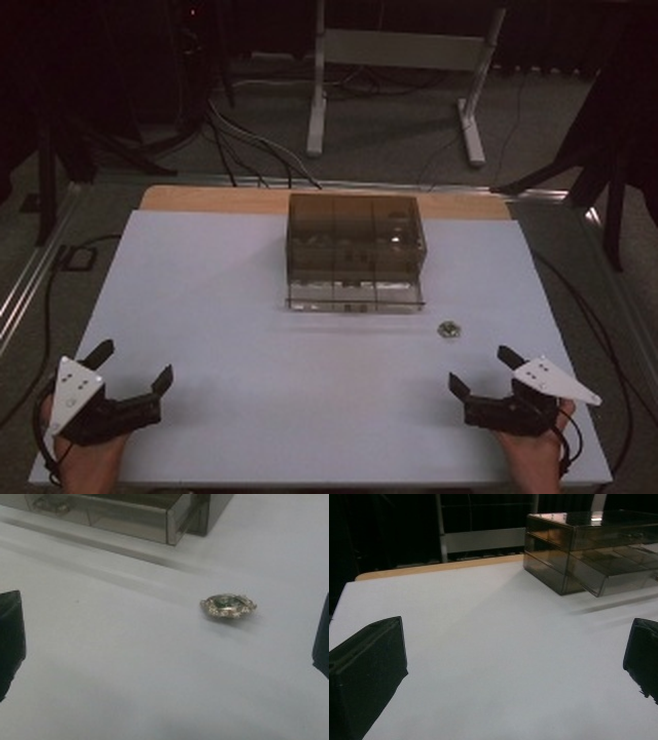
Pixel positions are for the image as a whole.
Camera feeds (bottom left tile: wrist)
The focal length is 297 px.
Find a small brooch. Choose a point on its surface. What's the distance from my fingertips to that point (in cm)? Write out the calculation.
Where the fingertips would meet: pixel (161, 603), depth: about 11.2 cm
Small brooch: pixel (227, 605), depth: about 20.3 cm
Forward = object depth - fingertip depth = 20.3 - 11.2 = 9.1 cm
Right of the fingertips: about 5.3 cm
Down from the fingertips: about 0.7 cm
Total distance = sqrt(forward^2 + right^2 + down^2) = sqrt(9.1^2 + 5.3^2 + 0.7^2) = 10.6 cm
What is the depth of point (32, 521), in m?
0.341
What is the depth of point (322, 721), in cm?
15.3
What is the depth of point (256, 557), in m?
0.264
